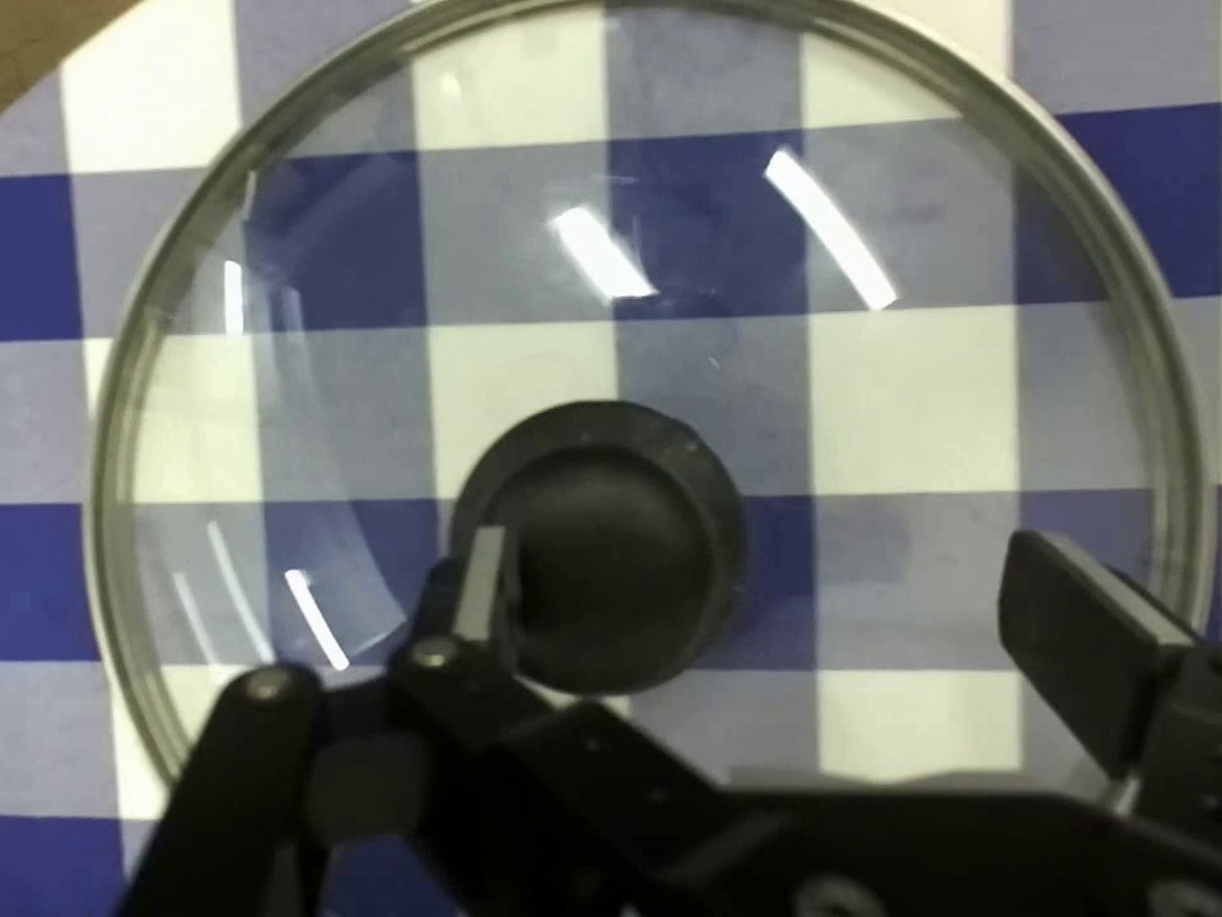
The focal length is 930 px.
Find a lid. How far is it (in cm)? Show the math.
Location: (702, 212)
Edge pixels: (105, 383), (1190, 395)
Size in pixels = √((1190 − 105)² + (395 − 383)²) = 1085 px
Real size ≈ 25.5 cm
Depth = focal length × real size / size in pixels = 930 × 25.5 / 1085 = 21.9 cm
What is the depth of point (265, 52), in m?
0.23
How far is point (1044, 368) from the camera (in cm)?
21.1
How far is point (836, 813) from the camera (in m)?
0.09
